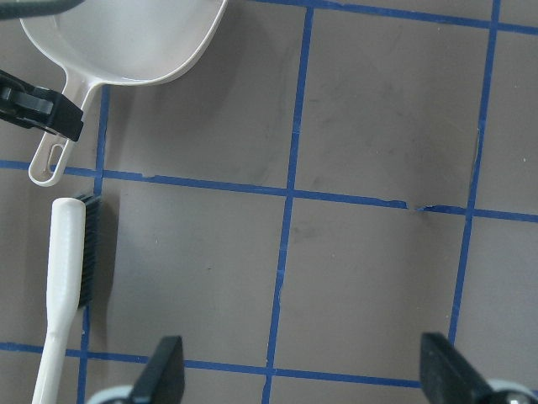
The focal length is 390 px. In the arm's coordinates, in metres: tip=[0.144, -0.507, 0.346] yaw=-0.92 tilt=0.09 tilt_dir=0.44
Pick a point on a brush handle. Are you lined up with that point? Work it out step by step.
Brush handle: at (68, 219)
Spot straight below the gripper: (276, 244)
Error right in the picture ≈ -0.237 m
Error up in the picture ≈ 0.041 m
Picture right, in the arm's axes = (cos(yaw), sin(yaw)) = (cos(-0.92), sin(-0.92)) = (0.606, -0.796)
Picture up, in the arm's axes = (-sin(yaw), cos(yaw)) = (0.796, 0.606)
Move = error right * picture right + error up * picture up = -0.237 * (0.606, -0.796) + 0.041 * (0.796, 0.606) = (-0.111, 0.213) m
Target = tip + move = (0.144, -0.507) + (-0.111, 0.213) = (0.033, -0.294) m
Distance to move = sqrt((-0.111)^2 + 0.213^2) = 0.240 m
Lined up (within 0.02 m)? 0.240 >= 0.02, so no
